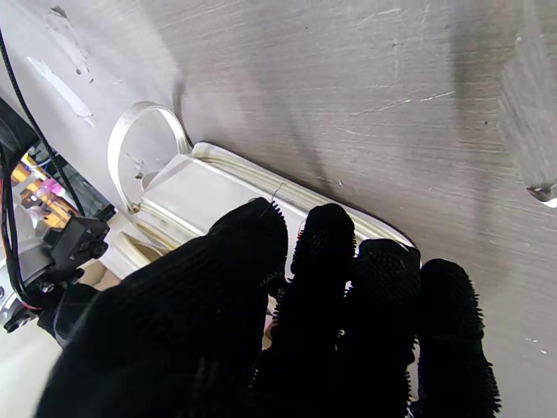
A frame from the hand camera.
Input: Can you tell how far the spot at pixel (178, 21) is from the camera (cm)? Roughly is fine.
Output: 20 centimetres
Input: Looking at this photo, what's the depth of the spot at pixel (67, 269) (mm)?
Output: 282 millimetres
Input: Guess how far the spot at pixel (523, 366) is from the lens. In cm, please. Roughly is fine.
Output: 25 centimetres
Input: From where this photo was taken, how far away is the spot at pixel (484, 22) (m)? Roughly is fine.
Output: 0.11 metres
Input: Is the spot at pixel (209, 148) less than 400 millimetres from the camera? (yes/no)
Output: yes
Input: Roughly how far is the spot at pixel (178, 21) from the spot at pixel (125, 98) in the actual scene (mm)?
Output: 177 millimetres
